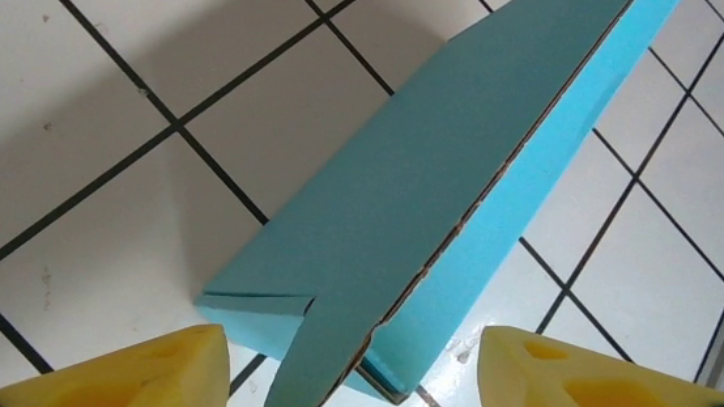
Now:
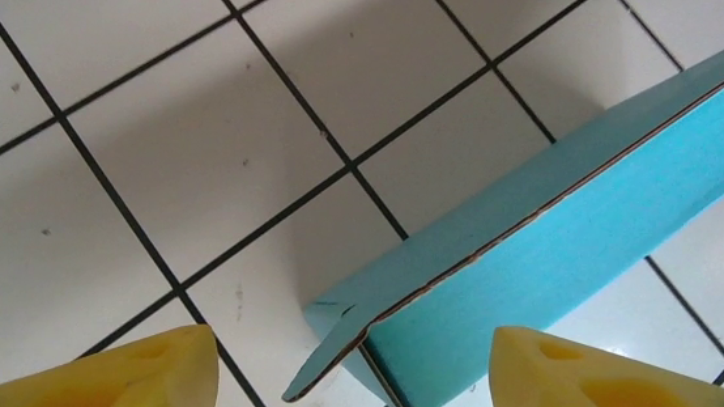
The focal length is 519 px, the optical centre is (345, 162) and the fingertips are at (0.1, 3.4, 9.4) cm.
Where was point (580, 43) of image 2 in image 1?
out of view
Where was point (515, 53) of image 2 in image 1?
[348, 6]
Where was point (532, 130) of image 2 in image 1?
[368, 80]
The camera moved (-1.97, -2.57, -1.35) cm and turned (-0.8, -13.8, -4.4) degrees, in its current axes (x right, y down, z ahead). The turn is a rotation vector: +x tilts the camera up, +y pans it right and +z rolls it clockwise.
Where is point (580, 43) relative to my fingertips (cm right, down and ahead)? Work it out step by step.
Same point in image 1: out of view, so can't triangulate
Estimated depth ~ 30.0 cm
Right of the camera = (x - centre x) * depth / focal length = (580 - 345) * 30.0 / 519 = 13.6 cm
Down from the camera = (y - centre y) * depth / focal length = (43 - 162) * 30.0 / 519 = -6.9 cm
From the fingertips = (right, down, depth) - fingertips = (13.6, -6.9, 30.0) - (0.1, 3.4, 9.4) = (13.5, -10.3, 20.6) cm
Is that point where the fingertips would close? no
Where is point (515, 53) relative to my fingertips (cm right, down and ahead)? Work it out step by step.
Same point in image 1: (348, 6)
Lens distortion: small
Corrected for the turn = (348, 6) rotated by (0.8, 13.8, 4.4) degrees = (489, -2)
Disparity in y = -2 - 53 = -55 px
Pixels from centre = -2 - 162 = -164 px
Depth = (focal length * move down - pixels from centre * move ahead) / disparity = (519 * (-2.57) - (-164) * (-1.35)) / (-55) = (-1333.83 - 221.4) / (-55) = -1555.23 / (-55) = 28.3 cm
Right of the camera = (x - centre x) * depth / focal length = (515 - 345) * 28.3 / 519 = 9.3 cm
Down from the camera = (y - centre y) * depth / focal length = (53 - 162) * 28.3 / 519 = -5.9 cm
From the fingertips = (right, down, depth) - fingertips = (9.3, -5.9, 28.3) - (0.1, 3.4, 9.4) = (9.2, -9.3, 18.9) cm
Is that point where the fingertips would close? no
